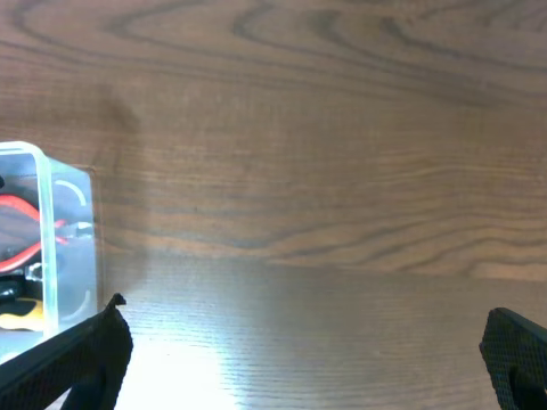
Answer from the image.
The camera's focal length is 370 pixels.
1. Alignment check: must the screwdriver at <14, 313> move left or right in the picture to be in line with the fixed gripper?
Right.
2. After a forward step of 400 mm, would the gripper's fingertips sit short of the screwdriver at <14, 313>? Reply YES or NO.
NO.
